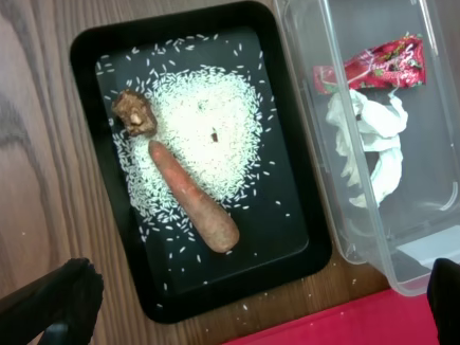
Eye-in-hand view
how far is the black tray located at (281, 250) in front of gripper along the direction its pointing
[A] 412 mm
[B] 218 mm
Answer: B
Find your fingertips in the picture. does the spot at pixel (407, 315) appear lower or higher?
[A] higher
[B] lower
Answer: B
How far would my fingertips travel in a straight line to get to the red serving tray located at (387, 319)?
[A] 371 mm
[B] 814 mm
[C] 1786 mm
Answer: A
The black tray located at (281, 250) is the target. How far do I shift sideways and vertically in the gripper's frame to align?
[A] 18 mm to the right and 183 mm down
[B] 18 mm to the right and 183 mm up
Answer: A
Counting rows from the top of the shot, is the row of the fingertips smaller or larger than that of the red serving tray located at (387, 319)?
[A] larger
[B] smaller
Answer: B
